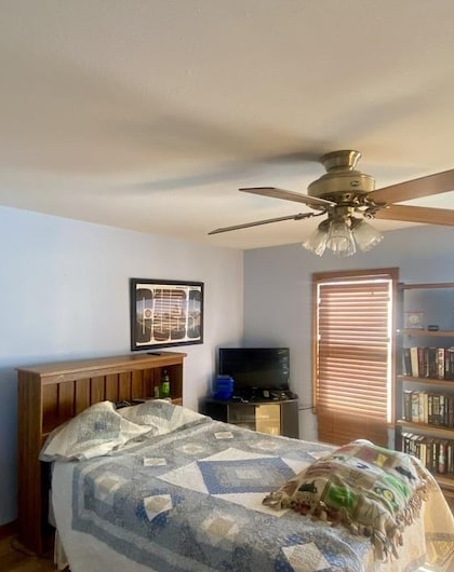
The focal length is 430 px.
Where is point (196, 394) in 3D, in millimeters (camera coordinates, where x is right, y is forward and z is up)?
(-325, 4561, -1094)

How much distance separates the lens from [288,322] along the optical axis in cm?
482

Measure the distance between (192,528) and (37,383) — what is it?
1337mm

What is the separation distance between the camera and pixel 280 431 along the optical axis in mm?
4440

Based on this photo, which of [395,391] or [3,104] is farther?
[395,391]

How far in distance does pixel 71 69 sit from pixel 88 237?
2427mm

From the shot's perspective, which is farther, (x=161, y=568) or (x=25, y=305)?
(x=25, y=305)

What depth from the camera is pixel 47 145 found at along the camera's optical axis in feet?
5.80

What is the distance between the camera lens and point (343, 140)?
176cm

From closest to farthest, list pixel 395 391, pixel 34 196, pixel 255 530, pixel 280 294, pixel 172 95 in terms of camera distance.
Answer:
pixel 172 95 < pixel 255 530 < pixel 34 196 < pixel 395 391 < pixel 280 294

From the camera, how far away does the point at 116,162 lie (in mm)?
1993

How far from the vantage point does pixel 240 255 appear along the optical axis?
5.17 m

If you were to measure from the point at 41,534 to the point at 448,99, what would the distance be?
10.5 feet

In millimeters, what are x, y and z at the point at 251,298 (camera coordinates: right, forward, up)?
(279, 5137, -123)

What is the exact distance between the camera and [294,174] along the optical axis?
7.38ft

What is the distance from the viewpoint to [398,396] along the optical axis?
376cm

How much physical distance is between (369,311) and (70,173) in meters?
3.11

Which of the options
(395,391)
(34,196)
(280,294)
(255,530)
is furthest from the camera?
(280,294)

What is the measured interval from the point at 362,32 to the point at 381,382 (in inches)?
144

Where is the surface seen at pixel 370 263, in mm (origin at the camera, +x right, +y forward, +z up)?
(1369, 4198, 232)

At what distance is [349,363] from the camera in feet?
14.4

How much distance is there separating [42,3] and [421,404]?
3.79 meters

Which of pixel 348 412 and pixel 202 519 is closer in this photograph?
pixel 202 519
